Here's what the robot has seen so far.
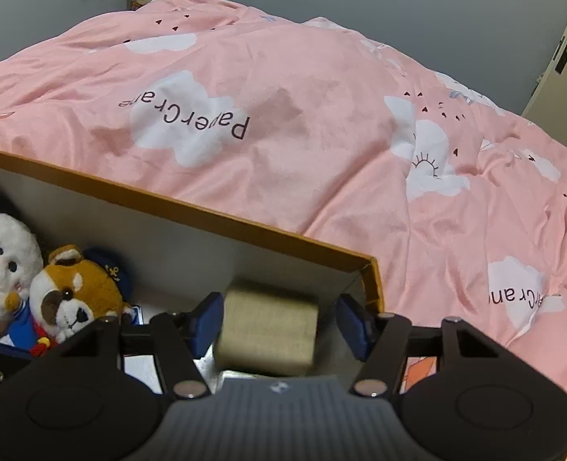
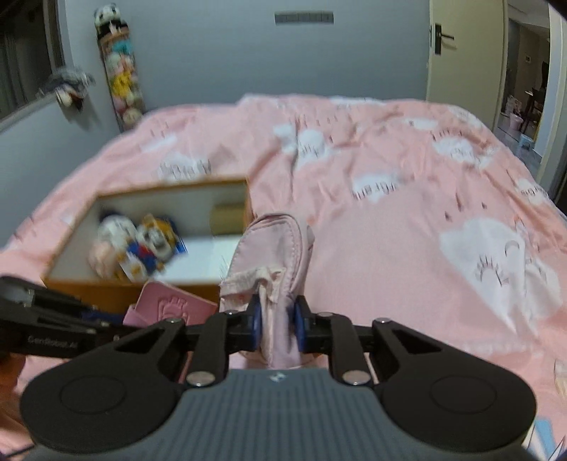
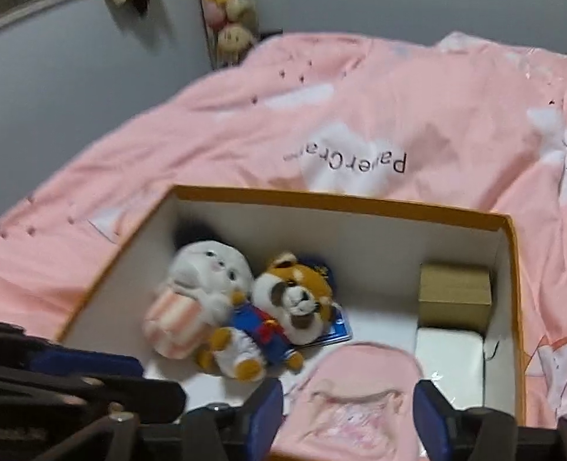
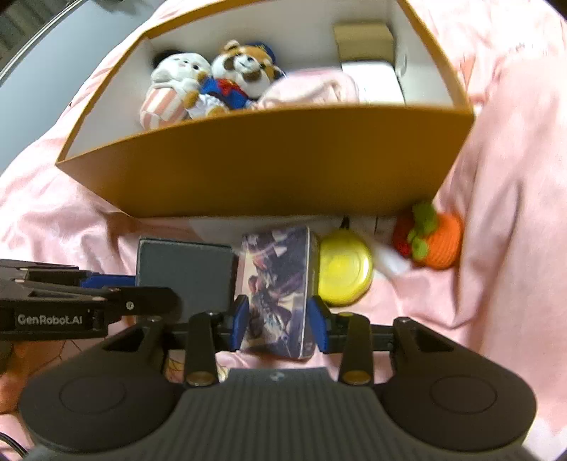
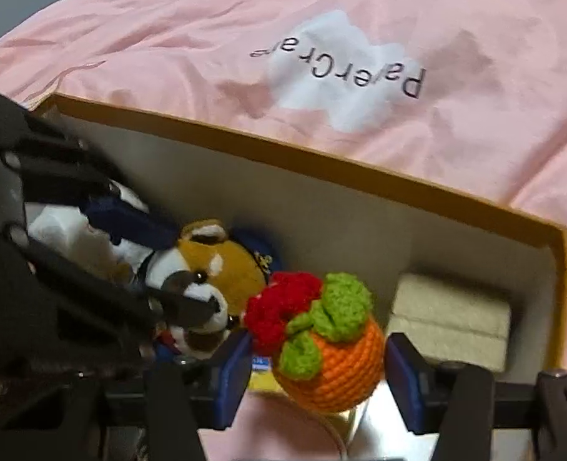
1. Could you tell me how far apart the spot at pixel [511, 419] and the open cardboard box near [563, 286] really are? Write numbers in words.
ten centimetres
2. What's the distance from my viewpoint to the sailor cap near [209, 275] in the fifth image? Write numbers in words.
twenty-four centimetres
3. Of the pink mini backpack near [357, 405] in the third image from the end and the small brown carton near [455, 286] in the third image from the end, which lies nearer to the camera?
the pink mini backpack
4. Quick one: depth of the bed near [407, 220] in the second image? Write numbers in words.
twenty-eight centimetres
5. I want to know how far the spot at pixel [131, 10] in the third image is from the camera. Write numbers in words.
one hundred seventy-one centimetres
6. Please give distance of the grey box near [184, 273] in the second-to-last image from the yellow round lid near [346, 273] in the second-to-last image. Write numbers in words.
eleven centimetres
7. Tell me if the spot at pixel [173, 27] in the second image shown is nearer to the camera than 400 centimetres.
yes
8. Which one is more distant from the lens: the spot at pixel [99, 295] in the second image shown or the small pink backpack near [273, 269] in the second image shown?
the spot at pixel [99, 295] in the second image shown
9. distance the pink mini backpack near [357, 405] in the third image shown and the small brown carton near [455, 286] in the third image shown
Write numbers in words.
thirteen centimetres
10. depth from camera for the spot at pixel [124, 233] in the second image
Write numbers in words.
forty-one centimetres
